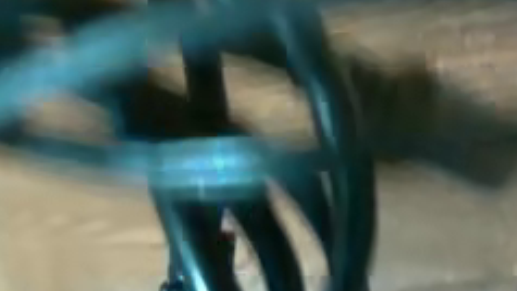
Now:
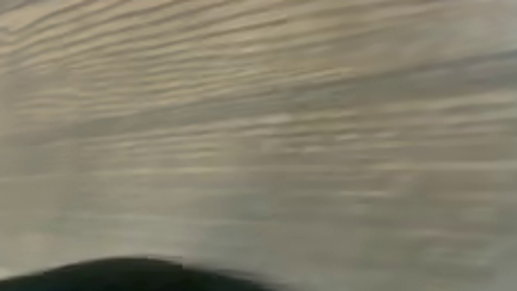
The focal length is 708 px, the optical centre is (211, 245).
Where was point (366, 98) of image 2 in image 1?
out of view
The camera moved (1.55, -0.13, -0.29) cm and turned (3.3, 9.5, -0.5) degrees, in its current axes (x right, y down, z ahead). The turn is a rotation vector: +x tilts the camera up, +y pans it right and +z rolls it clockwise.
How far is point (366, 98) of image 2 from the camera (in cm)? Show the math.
In image 1: out of view, so can't triangulate
Estimated depth ≈ 24.6 cm
